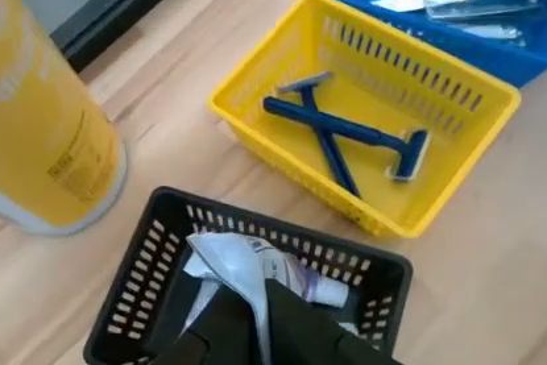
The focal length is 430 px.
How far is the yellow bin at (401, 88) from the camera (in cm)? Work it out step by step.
True size ≈ 15.2 cm
Opposite edges: (265, 39), (465, 176)
Size in pixels = √((465 - 265)² + (176 - 39)²) = 242 px
Depth = focal length × true size / size in pixels = 430 × 15.2 / 242 = 27.0 cm
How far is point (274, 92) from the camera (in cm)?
31.7
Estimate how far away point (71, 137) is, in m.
0.25
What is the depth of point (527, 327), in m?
0.26
